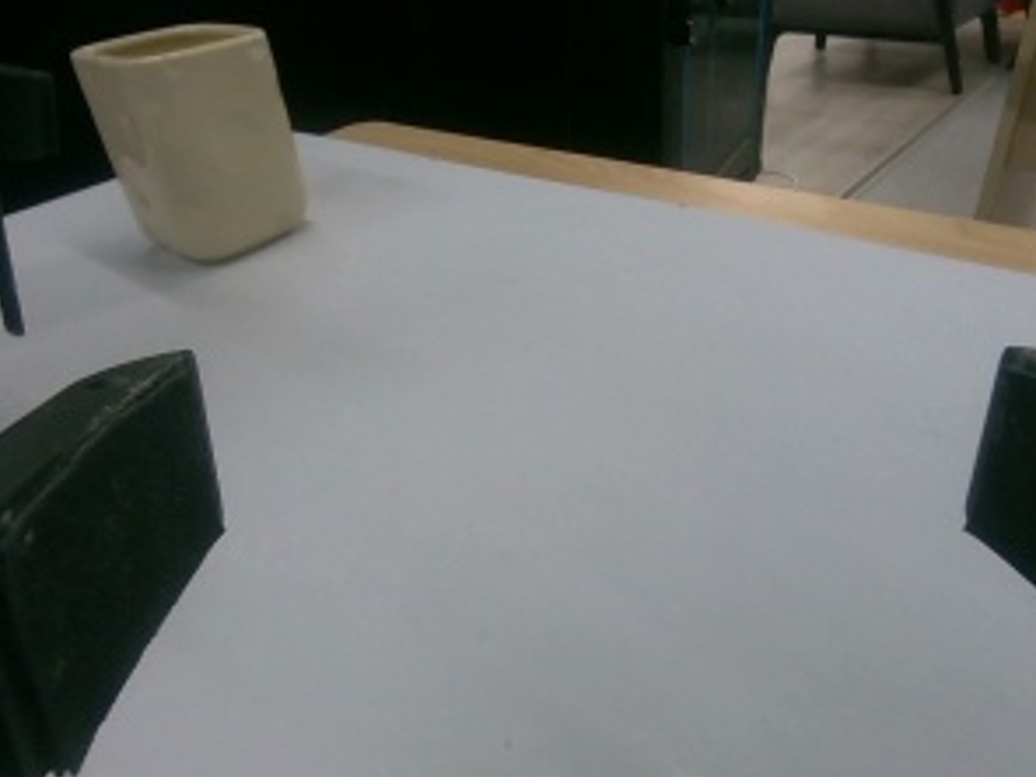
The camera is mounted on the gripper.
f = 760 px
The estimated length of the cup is 5 inches.
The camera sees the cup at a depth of 14 inches.
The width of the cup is 4 inches.
